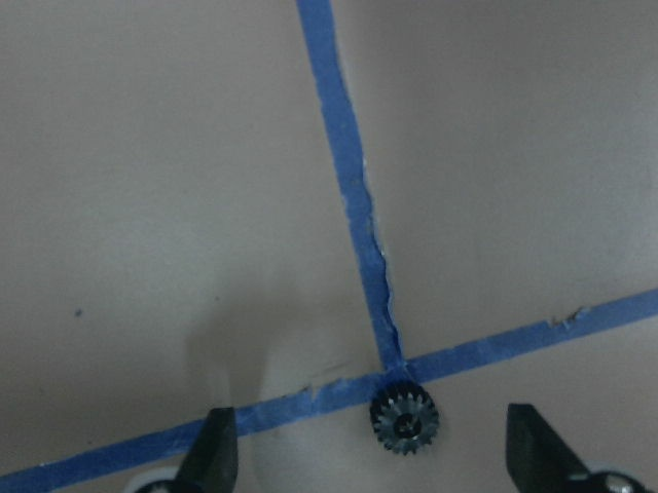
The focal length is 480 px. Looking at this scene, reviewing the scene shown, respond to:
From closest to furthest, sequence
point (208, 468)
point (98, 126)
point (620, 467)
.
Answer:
1. point (208, 468)
2. point (98, 126)
3. point (620, 467)

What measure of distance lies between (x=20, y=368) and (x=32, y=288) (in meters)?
0.03

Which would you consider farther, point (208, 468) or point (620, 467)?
point (620, 467)

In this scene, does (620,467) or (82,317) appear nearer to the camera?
(82,317)

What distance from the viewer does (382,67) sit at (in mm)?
148

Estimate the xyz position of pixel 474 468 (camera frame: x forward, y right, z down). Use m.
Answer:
(0.173, 0.052, 0.080)

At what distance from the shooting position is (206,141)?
0.480 ft

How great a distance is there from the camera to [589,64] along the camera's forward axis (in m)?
0.15

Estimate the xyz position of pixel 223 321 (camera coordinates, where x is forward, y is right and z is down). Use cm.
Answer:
(15.5, -3.5, 2.4)

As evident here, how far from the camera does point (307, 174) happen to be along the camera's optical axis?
0.495ft

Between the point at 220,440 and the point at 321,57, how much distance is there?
115mm

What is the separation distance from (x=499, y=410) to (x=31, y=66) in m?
0.19

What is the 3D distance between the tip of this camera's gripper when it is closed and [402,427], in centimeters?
1.2

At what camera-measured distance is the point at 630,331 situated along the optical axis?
17.1 centimetres

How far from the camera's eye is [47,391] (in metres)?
0.15

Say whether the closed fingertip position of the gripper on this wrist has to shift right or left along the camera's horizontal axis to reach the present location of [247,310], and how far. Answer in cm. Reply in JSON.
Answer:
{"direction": "left", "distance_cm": 4.0}

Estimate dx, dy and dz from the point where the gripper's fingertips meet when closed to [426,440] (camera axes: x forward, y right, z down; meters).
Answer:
(0.002, 0.020, 0.008)

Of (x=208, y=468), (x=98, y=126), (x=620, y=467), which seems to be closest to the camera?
(x=208, y=468)

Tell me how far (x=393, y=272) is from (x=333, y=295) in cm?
2.1

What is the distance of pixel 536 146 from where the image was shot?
0.16 metres

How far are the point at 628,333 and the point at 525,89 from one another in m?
0.09

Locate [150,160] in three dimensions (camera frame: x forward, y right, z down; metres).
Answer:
(0.146, -0.055, -0.027)

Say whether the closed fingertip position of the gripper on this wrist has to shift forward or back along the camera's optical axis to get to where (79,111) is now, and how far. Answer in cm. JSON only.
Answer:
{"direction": "back", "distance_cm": 1.9}

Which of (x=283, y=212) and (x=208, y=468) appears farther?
(x=283, y=212)

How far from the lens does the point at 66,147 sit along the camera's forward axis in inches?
5.62

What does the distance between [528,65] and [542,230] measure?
5.4 centimetres

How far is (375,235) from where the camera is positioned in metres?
0.16
